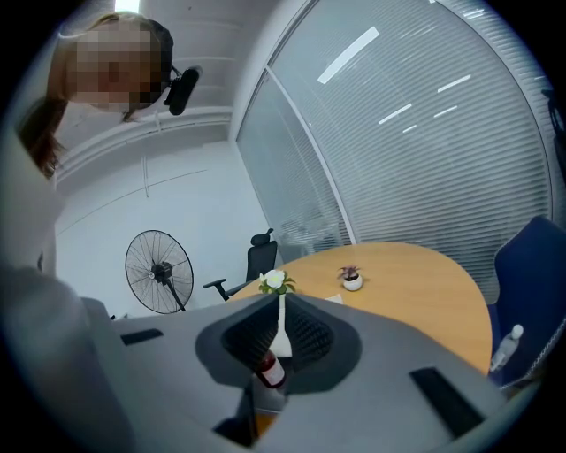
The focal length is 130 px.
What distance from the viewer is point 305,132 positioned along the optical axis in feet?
2.67

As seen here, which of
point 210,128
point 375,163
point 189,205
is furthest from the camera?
point 210,128

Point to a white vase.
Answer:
(281, 310)

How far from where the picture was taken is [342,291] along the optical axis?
0.42 meters

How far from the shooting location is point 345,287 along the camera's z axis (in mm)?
408

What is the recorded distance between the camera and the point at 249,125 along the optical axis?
130.3 cm

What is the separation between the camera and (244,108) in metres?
1.21

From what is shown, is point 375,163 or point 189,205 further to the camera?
point 189,205

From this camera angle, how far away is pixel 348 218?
2.606ft

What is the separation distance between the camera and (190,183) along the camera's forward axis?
1.53 meters

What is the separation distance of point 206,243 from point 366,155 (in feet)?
5.83

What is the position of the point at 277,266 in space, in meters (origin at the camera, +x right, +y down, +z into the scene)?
(-0.116, 0.536, 1.734)

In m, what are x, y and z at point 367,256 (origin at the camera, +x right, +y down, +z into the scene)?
(0.397, 0.145, 0.587)

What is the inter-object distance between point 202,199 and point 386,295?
1.95m

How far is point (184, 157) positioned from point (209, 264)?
1.56 metres

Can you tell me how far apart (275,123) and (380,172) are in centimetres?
95.3

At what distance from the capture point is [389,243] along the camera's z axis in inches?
23.29

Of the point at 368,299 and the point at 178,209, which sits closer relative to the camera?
the point at 368,299
